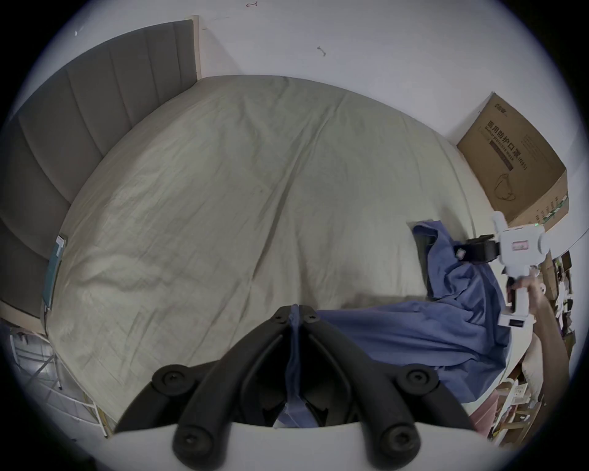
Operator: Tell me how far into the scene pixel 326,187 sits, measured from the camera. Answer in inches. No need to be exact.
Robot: about 10 in
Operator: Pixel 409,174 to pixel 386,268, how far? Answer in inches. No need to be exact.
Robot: about 10 in
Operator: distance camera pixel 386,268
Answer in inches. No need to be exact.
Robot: about 9 in
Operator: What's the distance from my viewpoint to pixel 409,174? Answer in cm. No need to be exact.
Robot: about 33 cm
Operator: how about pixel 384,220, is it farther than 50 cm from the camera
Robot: no
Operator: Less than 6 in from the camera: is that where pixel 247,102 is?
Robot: no
